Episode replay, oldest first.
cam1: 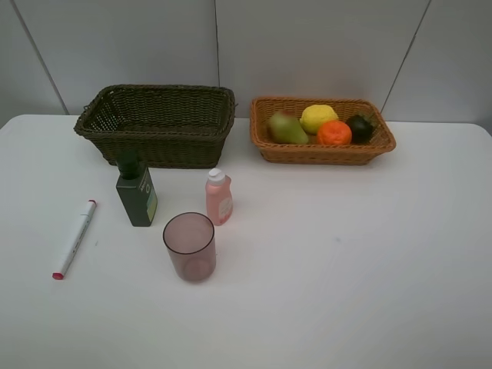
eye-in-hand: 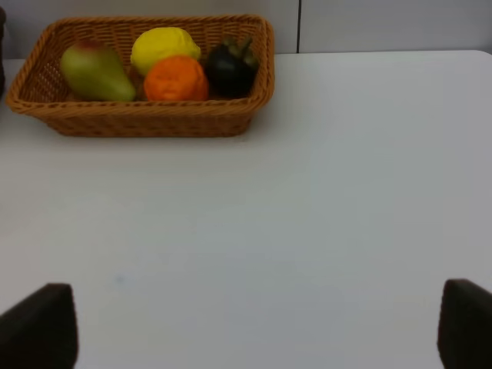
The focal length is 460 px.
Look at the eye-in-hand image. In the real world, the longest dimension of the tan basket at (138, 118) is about 29 centimetres.
